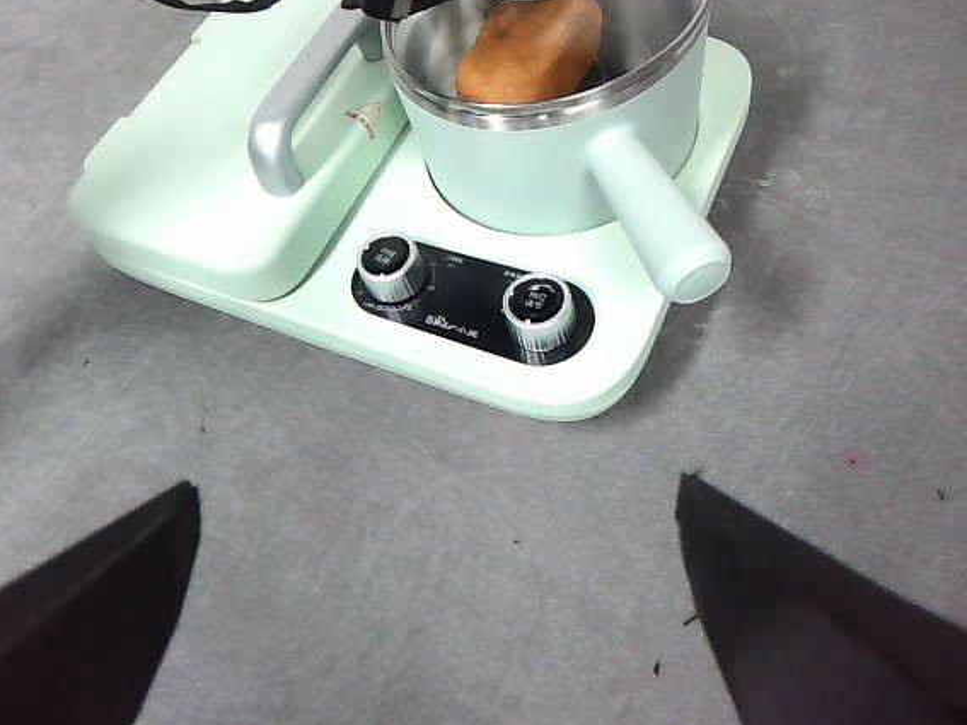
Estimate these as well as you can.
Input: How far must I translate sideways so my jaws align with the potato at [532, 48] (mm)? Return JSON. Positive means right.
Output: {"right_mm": 47}
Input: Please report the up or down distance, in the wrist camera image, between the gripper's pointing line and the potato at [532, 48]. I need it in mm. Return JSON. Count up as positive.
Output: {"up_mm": 60}
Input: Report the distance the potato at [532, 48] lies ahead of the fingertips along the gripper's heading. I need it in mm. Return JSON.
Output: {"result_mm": 290}
